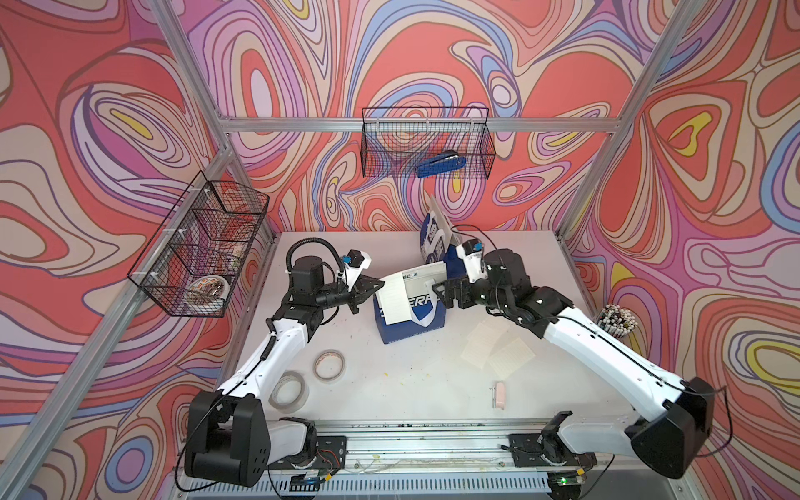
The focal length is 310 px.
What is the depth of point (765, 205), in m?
0.56
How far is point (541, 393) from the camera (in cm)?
84.7
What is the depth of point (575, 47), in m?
0.78
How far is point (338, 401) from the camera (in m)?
0.85
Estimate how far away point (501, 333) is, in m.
0.95
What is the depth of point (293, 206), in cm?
116.6
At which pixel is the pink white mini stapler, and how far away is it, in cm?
(500, 387), 82.0 cm
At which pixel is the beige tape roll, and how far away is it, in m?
(329, 365), 0.890 m
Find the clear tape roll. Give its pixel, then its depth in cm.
(274, 400), 82.3 cm
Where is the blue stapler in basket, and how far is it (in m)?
(446, 161), 0.910 m
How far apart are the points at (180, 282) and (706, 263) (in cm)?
118.8
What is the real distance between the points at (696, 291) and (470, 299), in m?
0.52
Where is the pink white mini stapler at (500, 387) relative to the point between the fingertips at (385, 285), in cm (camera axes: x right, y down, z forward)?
30.6, 27.9, 5.1
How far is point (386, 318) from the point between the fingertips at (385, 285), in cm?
9.9
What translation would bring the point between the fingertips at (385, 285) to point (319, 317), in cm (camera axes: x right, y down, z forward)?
-13.1, 5.9, -12.6
